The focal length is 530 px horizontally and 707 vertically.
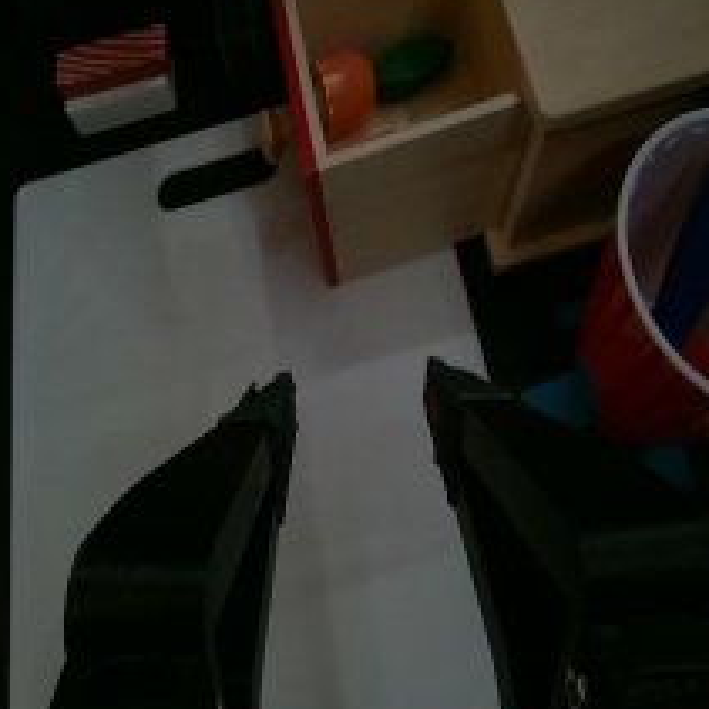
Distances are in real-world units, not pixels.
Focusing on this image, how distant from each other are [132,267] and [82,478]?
0.103m

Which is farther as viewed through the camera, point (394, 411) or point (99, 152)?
point (99, 152)

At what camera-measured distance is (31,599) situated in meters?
0.279

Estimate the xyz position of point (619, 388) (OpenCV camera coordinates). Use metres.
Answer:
(0.120, 0.011, 0.243)

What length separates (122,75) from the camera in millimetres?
344

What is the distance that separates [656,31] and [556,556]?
223 millimetres

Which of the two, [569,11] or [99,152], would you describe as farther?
[99,152]

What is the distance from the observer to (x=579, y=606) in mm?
76

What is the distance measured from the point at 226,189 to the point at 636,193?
0.238 metres

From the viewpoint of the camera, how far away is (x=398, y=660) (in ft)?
0.864

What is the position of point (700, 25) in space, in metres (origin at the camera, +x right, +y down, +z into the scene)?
(0.150, -0.107, 0.232)

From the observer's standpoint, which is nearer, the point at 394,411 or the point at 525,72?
the point at 525,72

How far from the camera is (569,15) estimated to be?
0.237 meters

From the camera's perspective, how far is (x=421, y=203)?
0.279 meters

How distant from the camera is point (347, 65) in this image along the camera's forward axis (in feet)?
1.044

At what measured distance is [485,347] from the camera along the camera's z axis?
12.15 inches

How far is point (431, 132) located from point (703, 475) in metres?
0.198
